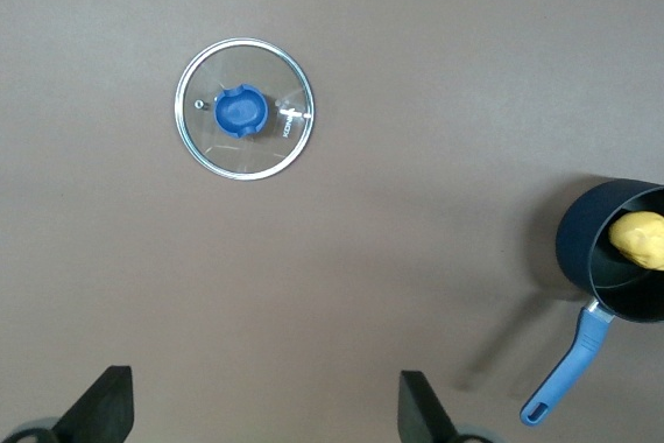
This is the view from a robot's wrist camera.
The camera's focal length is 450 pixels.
8 centimetres wide hole, the lid near (246,110) pass or not
Write 1 for yes and 0 for no.
Answer: 0
how far away is the lid near (246,110) from the camera in this shot
No need to be exact.
Answer: Roughly 52 centimetres.
How far away from the viewer does the pot near (583,248) sit? No need to be exact.
Answer: Roughly 54 centimetres.
Next, the distance between the potato near (641,238) and the pot near (583,248). No need to be exact.
Answer: Roughly 7 centimetres.
